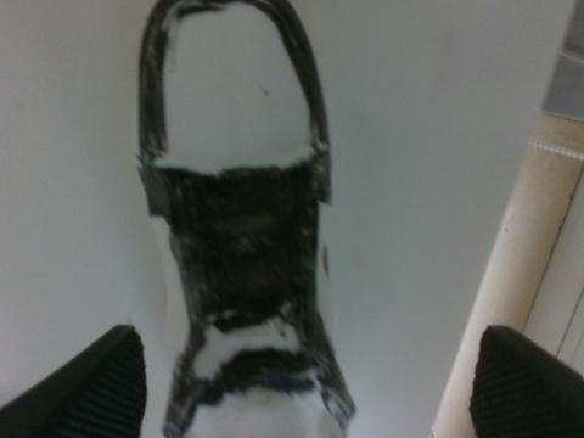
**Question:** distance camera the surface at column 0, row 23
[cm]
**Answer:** 15.2 centimetres

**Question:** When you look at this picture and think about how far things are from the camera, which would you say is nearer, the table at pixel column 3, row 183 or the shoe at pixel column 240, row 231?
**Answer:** the shoe

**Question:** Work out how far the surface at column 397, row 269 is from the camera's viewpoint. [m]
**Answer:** 0.188 metres

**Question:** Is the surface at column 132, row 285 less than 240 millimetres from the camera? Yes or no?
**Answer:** yes

